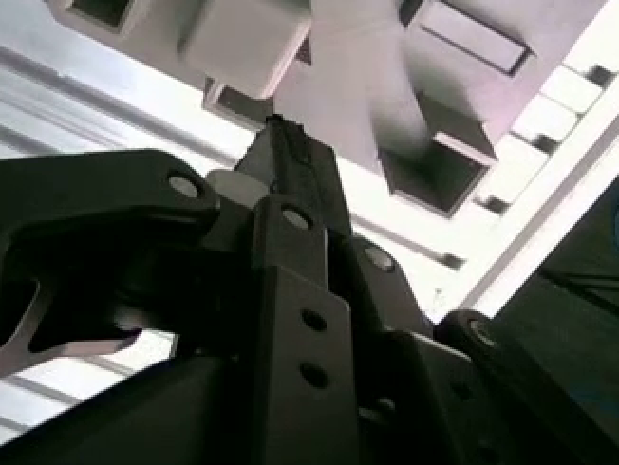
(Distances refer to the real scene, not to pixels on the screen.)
1. So how far is the spot at (449, 420) from the spot at (54, 194)? A rough figure will do. Don't use digits.
six centimetres
2. Please report the distance between the lens and the spot at (599, 219). A rough figure will do. Don't use digits.
one hundred thirty-nine centimetres
3. distance camera the spot at (449, 420)
A rough figure will do. Don't use digits.
nine centimetres
4. Does the spot at (388, 31) lie farther from the camera than the spot at (177, 226)? Answer yes or no.
yes
5. what depth is the spot at (521, 295) at
A rough figure will do. Don't use digits.
one hundred forty-six centimetres
6. The spot at (54, 194) — depth? A rough figure will do. Don't use digits.
ten centimetres
